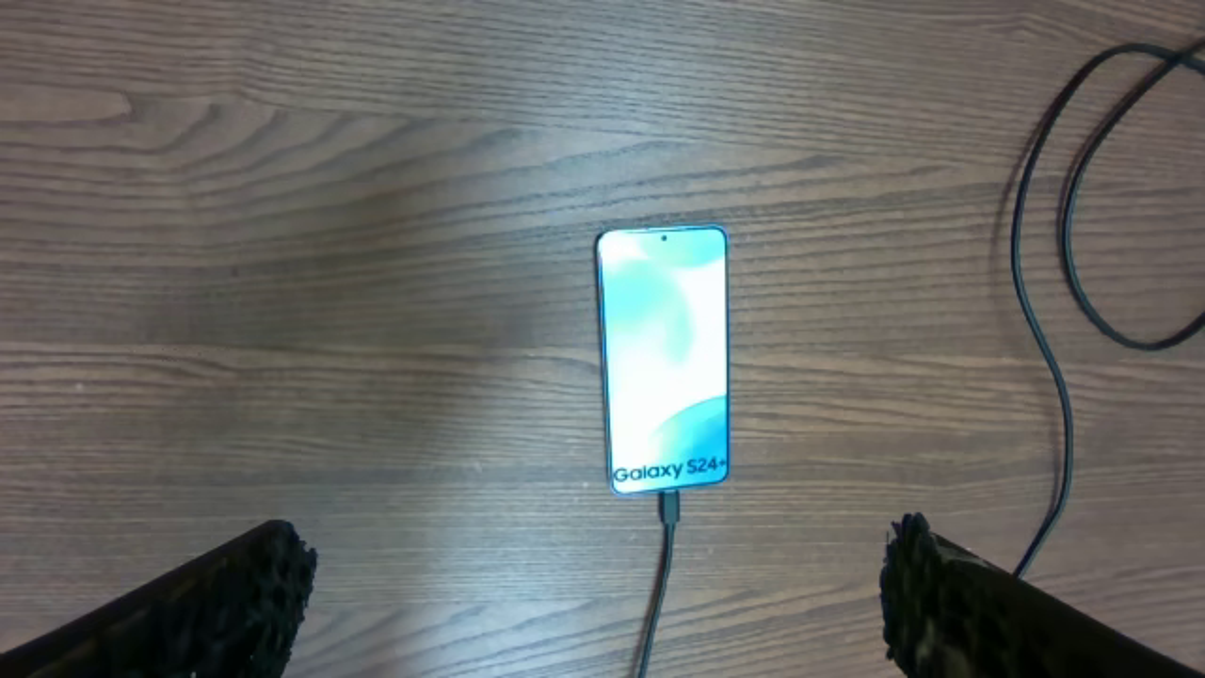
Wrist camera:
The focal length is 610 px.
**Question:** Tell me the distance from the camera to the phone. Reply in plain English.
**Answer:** The camera is separated from the phone by 34.5 cm.

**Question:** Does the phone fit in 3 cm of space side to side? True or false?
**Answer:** false

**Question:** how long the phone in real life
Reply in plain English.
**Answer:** Taking its longest dimension, the phone measures about 15.6 cm.

